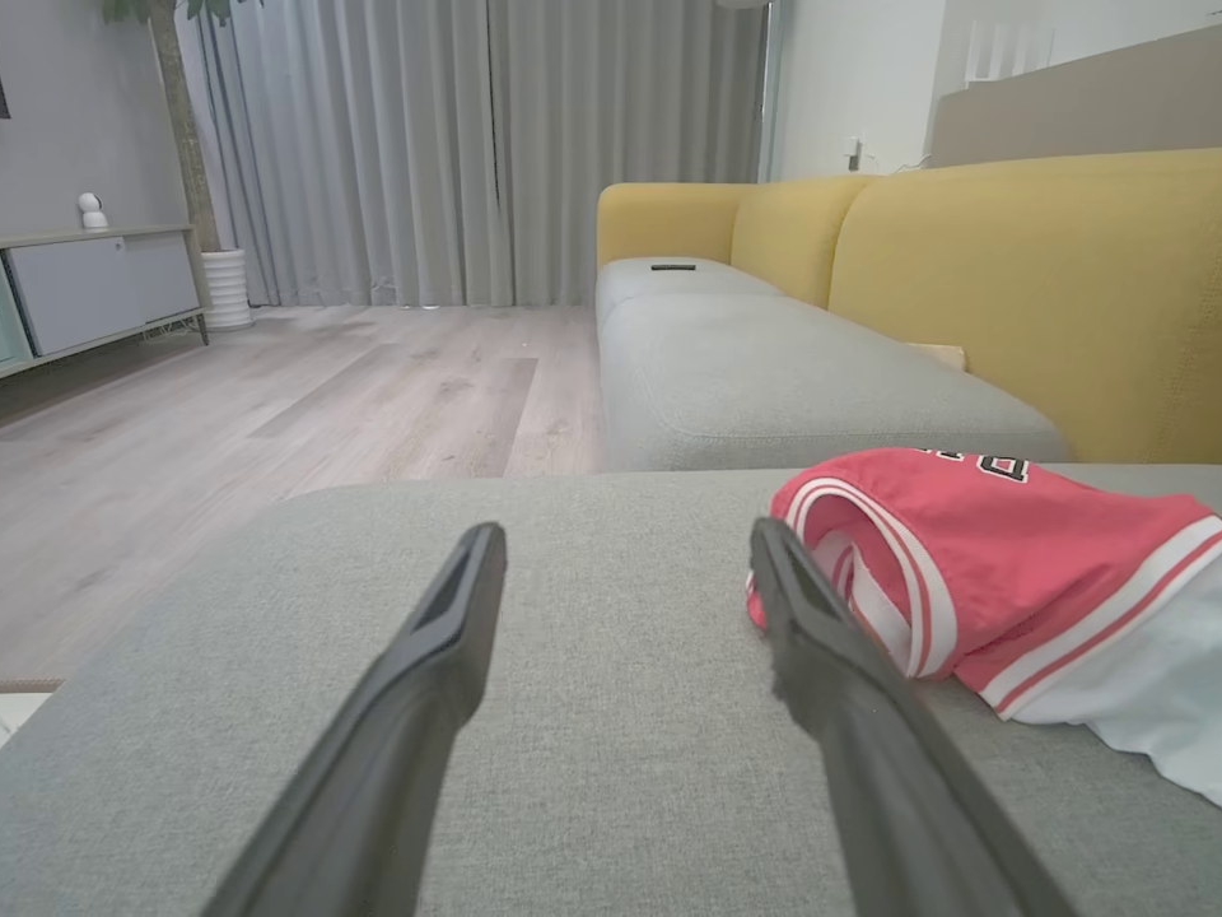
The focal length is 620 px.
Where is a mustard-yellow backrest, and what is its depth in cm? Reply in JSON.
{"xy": [1169, 291], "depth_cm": 70.1}
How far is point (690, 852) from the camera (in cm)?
22.7
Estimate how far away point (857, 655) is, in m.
0.074
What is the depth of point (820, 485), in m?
0.274
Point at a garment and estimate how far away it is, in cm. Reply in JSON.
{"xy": [1124, 615], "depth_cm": 24.8}
